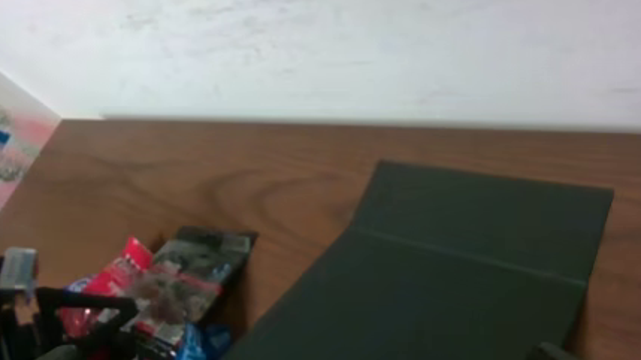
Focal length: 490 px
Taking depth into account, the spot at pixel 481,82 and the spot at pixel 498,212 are 12 centimeters apart.
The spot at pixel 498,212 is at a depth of 39 centimeters.
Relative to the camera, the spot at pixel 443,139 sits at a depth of 46 centimeters.
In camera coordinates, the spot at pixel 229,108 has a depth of 69 centimeters.
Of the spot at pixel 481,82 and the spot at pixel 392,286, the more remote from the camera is the spot at pixel 481,82.
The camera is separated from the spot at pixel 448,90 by 46 centimeters.
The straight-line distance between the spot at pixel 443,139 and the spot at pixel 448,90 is 5 centimeters.
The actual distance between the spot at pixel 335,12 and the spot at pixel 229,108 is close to 29 centimeters.
